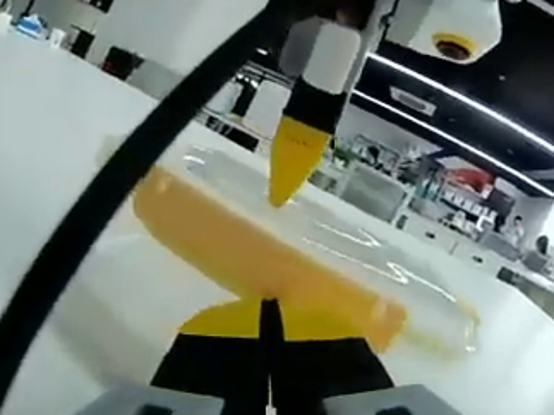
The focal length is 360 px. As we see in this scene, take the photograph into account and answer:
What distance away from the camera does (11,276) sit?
0.135 metres

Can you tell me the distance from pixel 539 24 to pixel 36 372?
353.4 centimetres

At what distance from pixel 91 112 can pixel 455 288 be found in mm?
714

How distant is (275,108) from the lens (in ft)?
8.651

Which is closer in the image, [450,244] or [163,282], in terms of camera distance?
[163,282]

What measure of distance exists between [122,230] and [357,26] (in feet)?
0.681

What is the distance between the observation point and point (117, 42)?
2873mm

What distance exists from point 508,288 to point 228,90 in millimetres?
2482

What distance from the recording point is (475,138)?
4665 mm

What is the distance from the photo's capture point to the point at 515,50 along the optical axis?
2765mm

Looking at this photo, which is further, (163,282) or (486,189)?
(486,189)

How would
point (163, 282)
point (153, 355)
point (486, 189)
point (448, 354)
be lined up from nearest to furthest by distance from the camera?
point (153, 355)
point (163, 282)
point (448, 354)
point (486, 189)

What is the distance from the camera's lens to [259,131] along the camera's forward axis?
266.4 cm

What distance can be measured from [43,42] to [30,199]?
1427 mm

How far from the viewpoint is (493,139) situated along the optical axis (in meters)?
4.631

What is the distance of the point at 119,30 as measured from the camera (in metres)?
2.869

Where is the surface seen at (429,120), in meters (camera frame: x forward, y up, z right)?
(4.731, 1.171, 2.192)

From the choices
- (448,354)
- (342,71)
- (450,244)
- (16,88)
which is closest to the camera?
(342,71)

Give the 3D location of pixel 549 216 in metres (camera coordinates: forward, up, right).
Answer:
(4.802, -0.383, 4.535)

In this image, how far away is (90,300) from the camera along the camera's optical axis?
159 mm

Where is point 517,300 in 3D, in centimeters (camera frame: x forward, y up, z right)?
(78.4, -27.6, 62.7)

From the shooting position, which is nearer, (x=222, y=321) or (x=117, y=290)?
(x=222, y=321)

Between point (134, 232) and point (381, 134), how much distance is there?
16.415 ft
